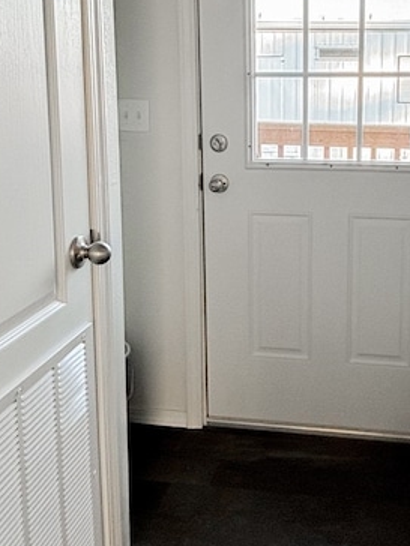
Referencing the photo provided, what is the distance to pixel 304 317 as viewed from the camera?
7.61 ft

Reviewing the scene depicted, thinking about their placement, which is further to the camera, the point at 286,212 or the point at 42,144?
the point at 286,212

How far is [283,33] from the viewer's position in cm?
204

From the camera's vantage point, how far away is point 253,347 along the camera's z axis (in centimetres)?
240

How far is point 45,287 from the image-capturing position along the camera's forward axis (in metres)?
1.27

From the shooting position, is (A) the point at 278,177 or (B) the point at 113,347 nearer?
(B) the point at 113,347

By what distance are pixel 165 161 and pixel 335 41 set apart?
70 centimetres

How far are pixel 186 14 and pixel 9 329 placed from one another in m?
1.32

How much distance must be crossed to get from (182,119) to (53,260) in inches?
41.4

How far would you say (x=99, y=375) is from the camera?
1.51 metres

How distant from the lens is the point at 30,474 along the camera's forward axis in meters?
1.24

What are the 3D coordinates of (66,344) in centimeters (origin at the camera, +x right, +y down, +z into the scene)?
(-26, 13, 135)

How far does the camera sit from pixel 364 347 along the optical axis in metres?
2.29

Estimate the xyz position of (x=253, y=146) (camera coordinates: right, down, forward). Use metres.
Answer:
(0.16, -0.43, 2.17)

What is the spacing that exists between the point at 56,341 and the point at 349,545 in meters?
1.09

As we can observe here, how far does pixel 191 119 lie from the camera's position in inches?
85.8

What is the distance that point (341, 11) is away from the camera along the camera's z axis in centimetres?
197

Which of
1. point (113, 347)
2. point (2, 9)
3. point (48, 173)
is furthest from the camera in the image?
point (113, 347)

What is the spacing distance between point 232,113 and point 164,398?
3.52 ft

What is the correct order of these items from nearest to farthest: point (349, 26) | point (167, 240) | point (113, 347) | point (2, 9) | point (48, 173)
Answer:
1. point (2, 9)
2. point (48, 173)
3. point (113, 347)
4. point (349, 26)
5. point (167, 240)

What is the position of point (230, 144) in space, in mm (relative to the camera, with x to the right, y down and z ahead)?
(88, -434, 2184)

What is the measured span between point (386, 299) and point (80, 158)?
1268 mm

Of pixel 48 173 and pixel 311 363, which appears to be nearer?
pixel 48 173
